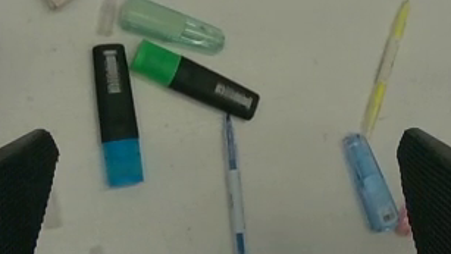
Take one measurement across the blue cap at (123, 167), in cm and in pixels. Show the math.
Actual size ≈ 3.3 cm
Opposite edges: (120, 139), (126, 185)
Apparent size = √((126 - 120)² + (185 - 139)²) = 46 px
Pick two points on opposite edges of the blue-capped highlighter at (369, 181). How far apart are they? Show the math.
Actual size ≈ 8.8 cm
Opposite edges: (352, 133), (388, 231)
Apparent size = √((388 - 352)² + (231 - 133)²) = 104 px
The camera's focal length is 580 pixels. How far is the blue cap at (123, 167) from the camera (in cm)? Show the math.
Depth = focal length × actual size / apparent size = 580 × 3.3 / 46 = 41.6 cm
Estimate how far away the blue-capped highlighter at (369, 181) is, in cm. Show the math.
Depth = focal length × actual size / apparent size = 580 × 8.8 / 104 = 49.1 cm
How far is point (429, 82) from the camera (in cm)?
54.8
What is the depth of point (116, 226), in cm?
41.6
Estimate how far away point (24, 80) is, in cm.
41.3
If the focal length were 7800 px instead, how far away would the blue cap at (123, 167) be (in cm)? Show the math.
Depth = focal length × actual size / apparent size = 7800 × 3.3 / 46 = 559.6 cm
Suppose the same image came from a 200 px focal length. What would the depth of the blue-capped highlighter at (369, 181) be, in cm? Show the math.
Depth = focal length × actual size / apparent size = 200 × 8.8 / 104 = 16.9 cm
